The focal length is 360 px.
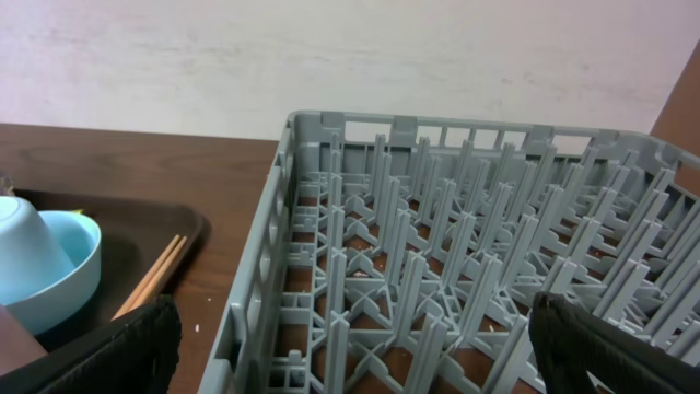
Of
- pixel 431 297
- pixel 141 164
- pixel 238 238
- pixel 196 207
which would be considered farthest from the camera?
pixel 141 164

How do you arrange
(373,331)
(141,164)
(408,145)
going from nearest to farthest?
(373,331) < (408,145) < (141,164)

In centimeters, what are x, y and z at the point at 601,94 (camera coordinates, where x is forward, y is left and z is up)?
(56.3, -40.7, 16.2)

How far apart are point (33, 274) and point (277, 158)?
0.645ft

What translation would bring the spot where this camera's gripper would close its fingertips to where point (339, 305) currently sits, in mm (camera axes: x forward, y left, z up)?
(180, 5, -50)

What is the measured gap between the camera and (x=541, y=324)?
0.273ft

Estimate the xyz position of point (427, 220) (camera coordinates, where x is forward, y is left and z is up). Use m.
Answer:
(0.423, -0.096, -0.030)

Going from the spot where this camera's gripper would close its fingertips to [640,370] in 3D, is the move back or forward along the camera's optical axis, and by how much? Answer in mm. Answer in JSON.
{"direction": "back", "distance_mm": 36}

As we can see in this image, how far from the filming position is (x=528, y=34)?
520 mm

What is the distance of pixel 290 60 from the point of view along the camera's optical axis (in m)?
0.542

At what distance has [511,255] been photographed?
1.007 feet

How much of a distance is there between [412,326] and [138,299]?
0.228 meters

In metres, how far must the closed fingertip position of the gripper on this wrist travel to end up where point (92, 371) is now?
0.056

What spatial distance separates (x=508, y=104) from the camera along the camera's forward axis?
572 mm

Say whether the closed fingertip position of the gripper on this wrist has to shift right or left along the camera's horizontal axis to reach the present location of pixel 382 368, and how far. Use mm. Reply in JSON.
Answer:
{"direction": "right", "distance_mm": 25}

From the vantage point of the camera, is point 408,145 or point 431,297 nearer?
point 431,297

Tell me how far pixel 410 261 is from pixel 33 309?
0.265 m

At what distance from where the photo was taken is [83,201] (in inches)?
15.88

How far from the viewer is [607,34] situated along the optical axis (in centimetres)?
51.8

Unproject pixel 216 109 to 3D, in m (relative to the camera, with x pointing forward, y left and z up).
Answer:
(0.583, 0.215, 0.141)

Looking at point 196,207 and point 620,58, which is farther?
point 620,58

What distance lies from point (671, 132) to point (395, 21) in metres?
0.478

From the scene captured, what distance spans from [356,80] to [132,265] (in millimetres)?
397

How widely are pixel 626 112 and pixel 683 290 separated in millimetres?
396

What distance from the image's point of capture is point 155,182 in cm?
46.3

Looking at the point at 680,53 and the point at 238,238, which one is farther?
the point at 680,53

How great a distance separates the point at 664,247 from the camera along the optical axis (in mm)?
389
